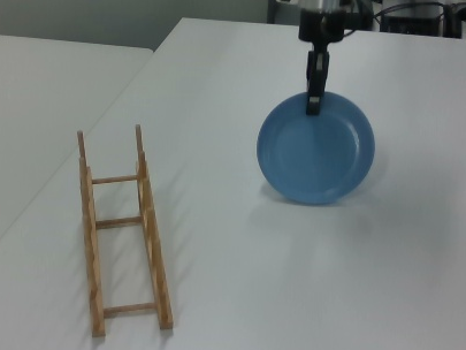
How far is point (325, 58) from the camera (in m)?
1.170
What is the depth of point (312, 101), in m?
1.226
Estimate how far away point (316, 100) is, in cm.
122.4
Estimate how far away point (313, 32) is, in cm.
116.5
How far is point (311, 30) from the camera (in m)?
1.165
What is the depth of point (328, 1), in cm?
113.2
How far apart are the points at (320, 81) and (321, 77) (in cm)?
0.8
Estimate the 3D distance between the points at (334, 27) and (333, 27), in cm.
0.2
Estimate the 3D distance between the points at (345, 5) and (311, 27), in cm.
6.3
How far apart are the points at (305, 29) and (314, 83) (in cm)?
9.1
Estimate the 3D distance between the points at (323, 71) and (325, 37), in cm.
5.8
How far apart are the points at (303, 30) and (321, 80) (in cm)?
8.9
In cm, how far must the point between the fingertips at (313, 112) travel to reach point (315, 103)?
2.9
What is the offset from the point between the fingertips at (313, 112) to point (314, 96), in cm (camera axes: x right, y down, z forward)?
-0.6, -2.4, -3.0
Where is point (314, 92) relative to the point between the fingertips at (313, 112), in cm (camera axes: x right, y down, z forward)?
-1.0, -2.7, -4.7
